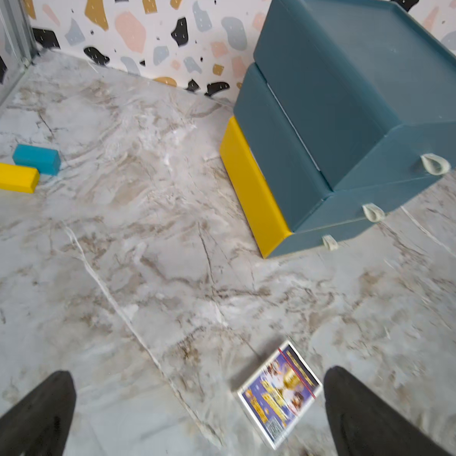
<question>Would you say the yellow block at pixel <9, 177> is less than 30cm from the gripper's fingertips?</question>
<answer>No</answer>
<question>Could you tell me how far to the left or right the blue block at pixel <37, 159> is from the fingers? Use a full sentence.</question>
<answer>In the left-right direction, the blue block at pixel <37, 159> is displaced from the claw by 21.3cm left.</answer>
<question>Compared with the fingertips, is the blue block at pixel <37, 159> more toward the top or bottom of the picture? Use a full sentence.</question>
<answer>The blue block at pixel <37, 159> is nearer the top of the picture than the fingertips.</answer>
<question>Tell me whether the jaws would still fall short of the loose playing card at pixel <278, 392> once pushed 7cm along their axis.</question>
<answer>Yes</answer>
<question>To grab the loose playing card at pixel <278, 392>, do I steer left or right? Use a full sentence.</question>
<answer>Relative to the end effector, the loose playing card at pixel <278, 392> falls on the right.</answer>
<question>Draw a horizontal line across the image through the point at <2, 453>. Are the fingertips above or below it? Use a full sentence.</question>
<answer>The fingertips appear above the point at <2, 453> in the image.</answer>
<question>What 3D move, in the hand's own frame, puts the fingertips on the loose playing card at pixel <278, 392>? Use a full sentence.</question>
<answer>The fingertips will meet the loose playing card at pixel <278, 392> after a gripper-frame move of 8.7cm right, 18.3cm down and 11.5cm forward.</answer>
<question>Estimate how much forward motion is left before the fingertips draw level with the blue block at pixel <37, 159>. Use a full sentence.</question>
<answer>The approach-axis offset between the TCP and the blue block at pixel <37, 159> is 28.2cm.</answer>
